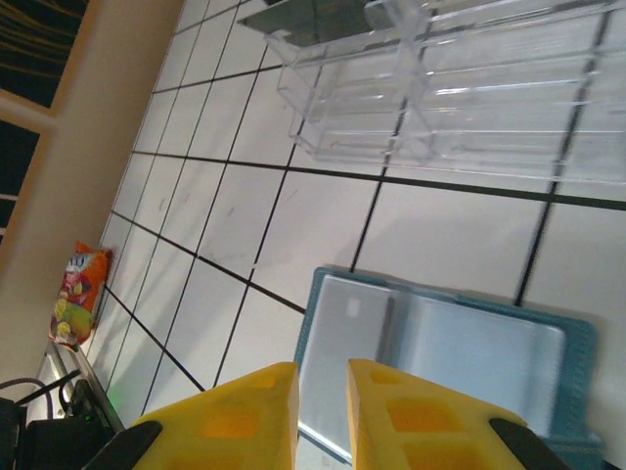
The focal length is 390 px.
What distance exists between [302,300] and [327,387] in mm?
65

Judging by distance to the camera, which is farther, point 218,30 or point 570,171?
point 218,30

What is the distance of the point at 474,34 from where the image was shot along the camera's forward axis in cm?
22.7

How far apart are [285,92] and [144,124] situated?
355 millimetres

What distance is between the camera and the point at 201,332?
1.150 ft

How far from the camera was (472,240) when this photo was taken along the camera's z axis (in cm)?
19.8

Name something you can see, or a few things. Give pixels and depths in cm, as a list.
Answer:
- small colourful snack packet [73,295]: 52.4 cm

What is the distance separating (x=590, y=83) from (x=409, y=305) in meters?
0.135

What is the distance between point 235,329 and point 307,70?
0.756ft

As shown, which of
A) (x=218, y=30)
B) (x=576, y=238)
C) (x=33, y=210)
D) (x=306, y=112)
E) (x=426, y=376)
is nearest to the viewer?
(x=576, y=238)

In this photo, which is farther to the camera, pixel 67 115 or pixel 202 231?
pixel 67 115

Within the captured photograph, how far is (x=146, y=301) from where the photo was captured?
1.456 feet

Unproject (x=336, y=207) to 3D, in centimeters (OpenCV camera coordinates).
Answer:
(1.7, -2.2, 27.1)

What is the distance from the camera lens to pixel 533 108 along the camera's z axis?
19.3 cm

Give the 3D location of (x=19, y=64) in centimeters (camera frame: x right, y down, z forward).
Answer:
(-43.4, -25.8, 56.6)

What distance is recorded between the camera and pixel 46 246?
623 millimetres

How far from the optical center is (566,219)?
171mm

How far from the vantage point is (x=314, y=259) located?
0.899 feet
